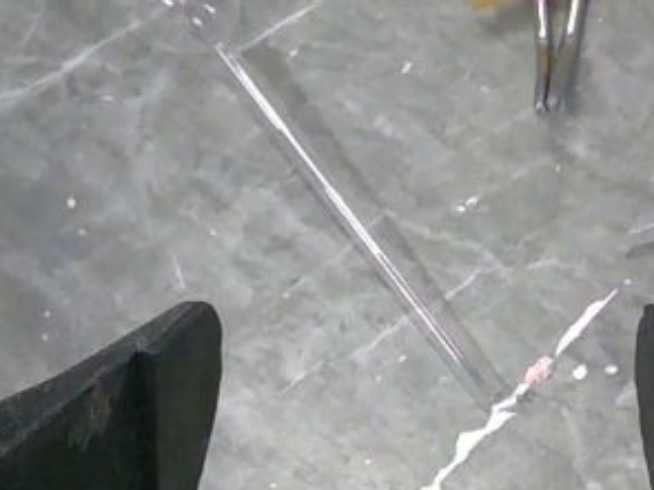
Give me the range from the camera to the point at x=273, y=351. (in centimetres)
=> That's 30.0 centimetres.
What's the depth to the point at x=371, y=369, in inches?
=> The camera is 11.4 inches from the point at x=371, y=369.
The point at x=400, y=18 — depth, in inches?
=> 11.7 inches.
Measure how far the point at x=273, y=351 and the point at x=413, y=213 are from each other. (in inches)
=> Straight line: 2.4 inches.
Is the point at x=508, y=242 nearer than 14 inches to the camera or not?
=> yes
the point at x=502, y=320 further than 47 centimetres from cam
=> no
